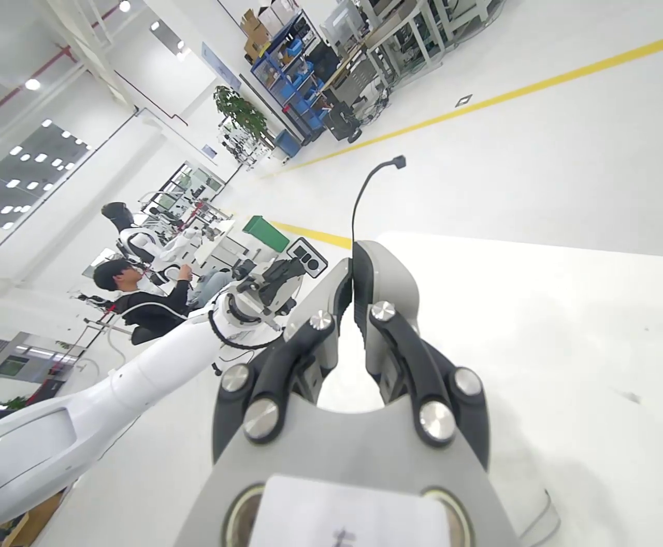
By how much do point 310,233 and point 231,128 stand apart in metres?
5.398

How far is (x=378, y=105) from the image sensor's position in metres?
3.435

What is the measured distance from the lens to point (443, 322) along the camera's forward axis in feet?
1.367

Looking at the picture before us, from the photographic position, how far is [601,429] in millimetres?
245

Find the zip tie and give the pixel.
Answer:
(357,201)

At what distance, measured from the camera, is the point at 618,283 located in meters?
0.300

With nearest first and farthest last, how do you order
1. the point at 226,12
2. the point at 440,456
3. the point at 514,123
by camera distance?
the point at 440,456, the point at 514,123, the point at 226,12

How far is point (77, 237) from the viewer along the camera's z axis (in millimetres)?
5227

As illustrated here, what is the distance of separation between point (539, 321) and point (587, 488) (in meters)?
0.176

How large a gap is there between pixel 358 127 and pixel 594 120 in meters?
2.933

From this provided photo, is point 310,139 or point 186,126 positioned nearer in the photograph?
point 310,139

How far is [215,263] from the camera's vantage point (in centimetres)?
326.3

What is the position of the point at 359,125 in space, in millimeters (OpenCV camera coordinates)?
(119, -1997, 3525)

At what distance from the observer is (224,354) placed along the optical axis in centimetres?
223.9

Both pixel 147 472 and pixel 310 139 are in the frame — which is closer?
pixel 147 472

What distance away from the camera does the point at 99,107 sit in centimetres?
516.7

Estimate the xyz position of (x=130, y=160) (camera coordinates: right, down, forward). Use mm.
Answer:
(-5217, -2240, 5447)

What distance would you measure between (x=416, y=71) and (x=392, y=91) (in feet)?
1.276
